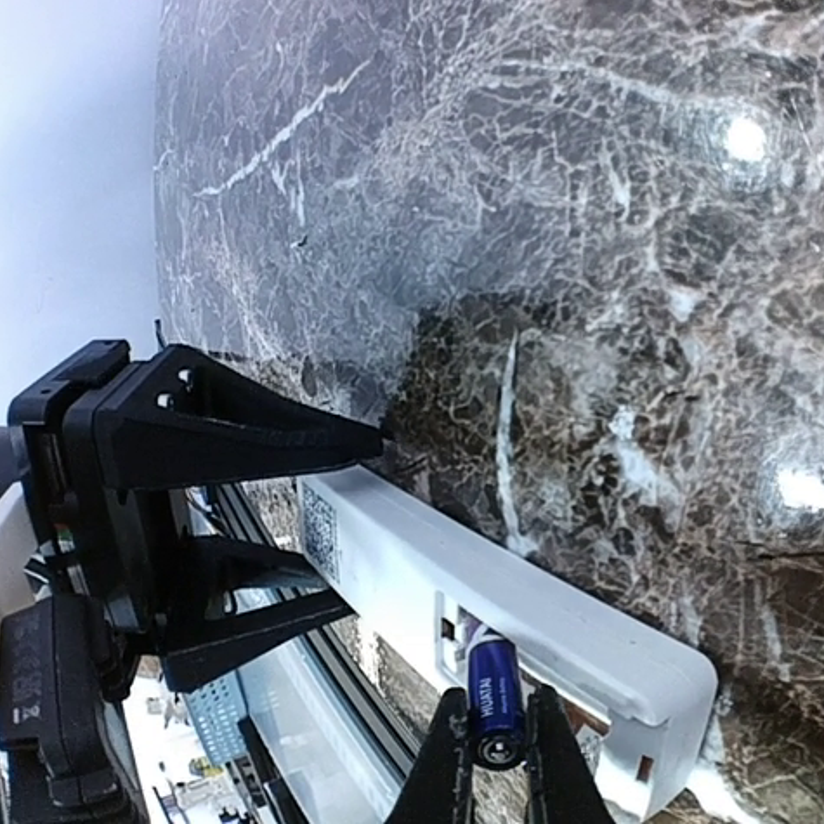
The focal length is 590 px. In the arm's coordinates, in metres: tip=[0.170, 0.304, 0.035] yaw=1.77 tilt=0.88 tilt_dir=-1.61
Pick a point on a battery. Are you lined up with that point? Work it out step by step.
Battery: at (497, 706)
Where the gripper would land, going straight down: (499, 710)
Offset right in the picture ≈ 0.002 m
Offset up in the picture ≈ 0.003 m
Picture right, in the arm's axes = (cos(yaw), sin(yaw)) = (cos(1.77), sin(1.77)) = (-0.198, 0.980)
Picture up, in the arm's axes = (-sin(yaw), cos(yaw)) = (-0.980, -0.198)
Move = offset right × picture right + offset up × picture up = 0.002 × (-0.198, 0.980) + 0.003 × (-0.980, -0.198) = (-0.003, 0.001) m
New position = tip + move = (0.170, 0.304) + (-0.003, 0.001) = (0.167, 0.305) m
Distance to move = √((-0.003)² + 0.001²) = 0.003 m
Lined up (within 0.02 m)? 0.003 < 0.02, so yes
